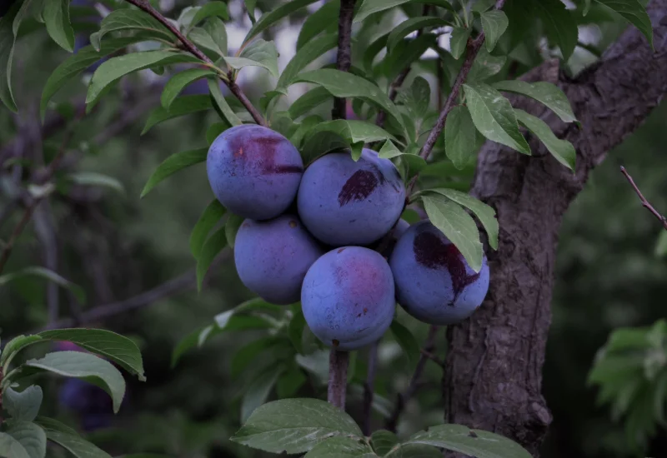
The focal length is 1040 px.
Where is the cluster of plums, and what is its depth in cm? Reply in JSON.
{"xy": [336, 239], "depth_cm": 49.7}
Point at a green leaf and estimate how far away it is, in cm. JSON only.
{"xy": [129, 67], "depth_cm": 48.1}
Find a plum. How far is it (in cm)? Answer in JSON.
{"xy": [350, 198], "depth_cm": 48.4}
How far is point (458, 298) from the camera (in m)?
0.495
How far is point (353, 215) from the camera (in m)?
0.486
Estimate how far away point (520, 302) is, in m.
0.573
